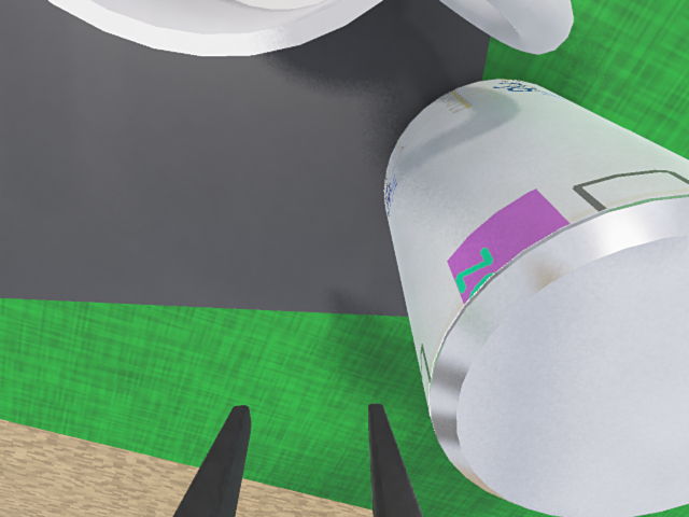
**Question:** Estimate the distance that separates the can at column 547, row 298 and the spot at column 192, row 117.
**Answer:** Roughly 0.137 m.

**Question:** Camera-to-can at column 547, row 298 range?
**Answer:** It's about 0.075 m away.

**Question:** Can you tell how far the spot at column 73, row 57 is from the camera?
**Answer:** Maybe 0.159 m.

